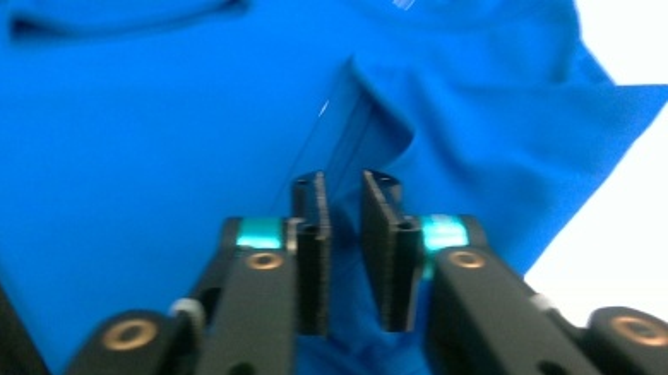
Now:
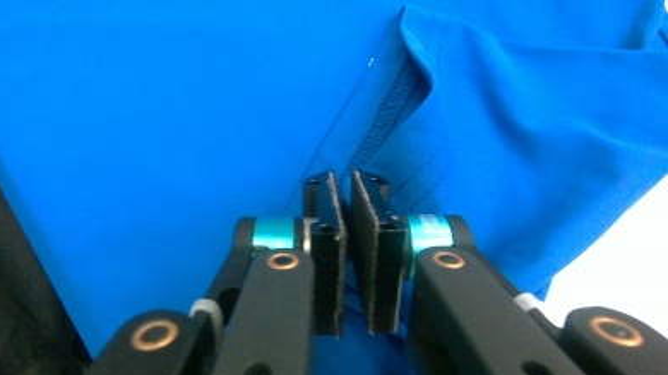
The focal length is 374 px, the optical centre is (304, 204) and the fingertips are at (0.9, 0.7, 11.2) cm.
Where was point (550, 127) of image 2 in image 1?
[488, 157]
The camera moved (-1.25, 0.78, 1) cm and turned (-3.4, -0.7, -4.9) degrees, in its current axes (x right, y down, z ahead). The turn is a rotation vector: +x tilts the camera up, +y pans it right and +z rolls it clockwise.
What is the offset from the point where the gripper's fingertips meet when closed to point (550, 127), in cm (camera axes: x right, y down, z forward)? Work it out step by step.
Same point in image 1: (488, 157)
Lens distortion: small
Corrected for the turn = (488, 157) rotated by (3.4, 0.7, 4.9) degrees = (500, 150)
Parallax in x = 500 - 550 = -50 px
Pixels from centre = 500 - 304 = 196 px
Depth = (focal length × move right - pixels from centre × move ahead) / parallax = (374 × (-1.25) - 196 × 1) / (-50) = (-467.5 - 196) / (-50) = -663.5 / (-50) = 13.3 cm
Right of the camera ≈ 8.9 cm
Down from the camera ≈ -2.8 cm
Offset = (right, down, depth) - fingertips = (8.9, -2.8, 13.3) - (0.9, 0.7, 11.2) = (8.0, -3.5, 2.1) cm
If I closed now, would that point be between the fingertips? no
